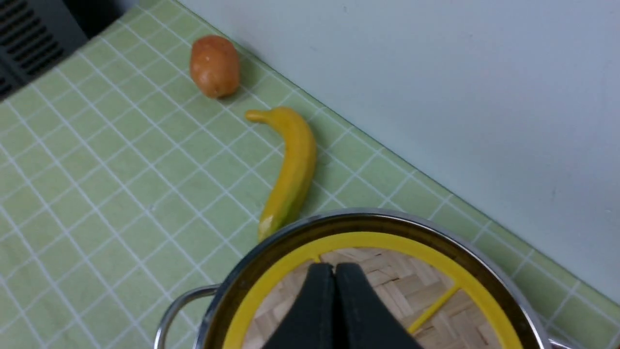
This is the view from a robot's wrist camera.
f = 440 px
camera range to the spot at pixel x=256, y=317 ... 30.9 centimetres.
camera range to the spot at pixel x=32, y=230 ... 44.1 centimetres.
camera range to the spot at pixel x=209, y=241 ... 43.1 centimetres.
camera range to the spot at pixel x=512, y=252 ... 40.5 centimetres.
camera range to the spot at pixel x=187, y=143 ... 49.0 centimetres.
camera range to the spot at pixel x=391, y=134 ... 43.9 centimetres.
